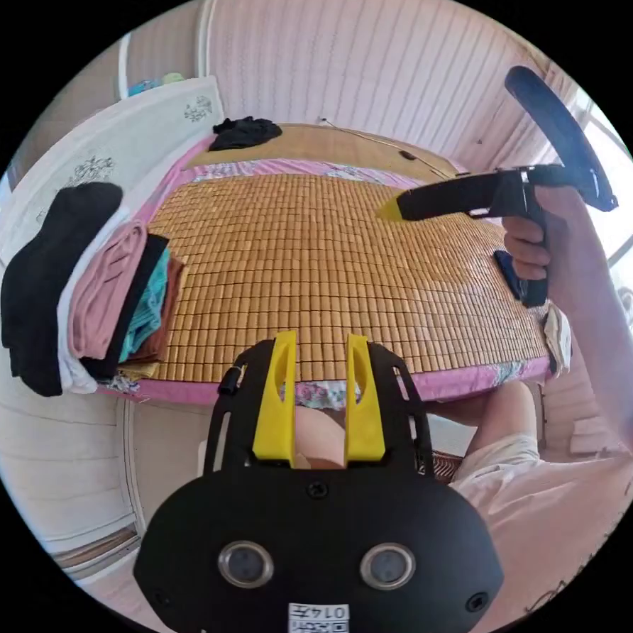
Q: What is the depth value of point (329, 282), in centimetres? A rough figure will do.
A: 52 cm
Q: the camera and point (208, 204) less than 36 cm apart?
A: No
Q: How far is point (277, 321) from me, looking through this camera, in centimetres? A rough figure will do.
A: 46 cm
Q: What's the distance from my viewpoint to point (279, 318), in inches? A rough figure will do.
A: 18 in
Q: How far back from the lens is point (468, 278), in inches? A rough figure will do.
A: 24 in
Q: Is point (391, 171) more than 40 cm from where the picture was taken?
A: Yes
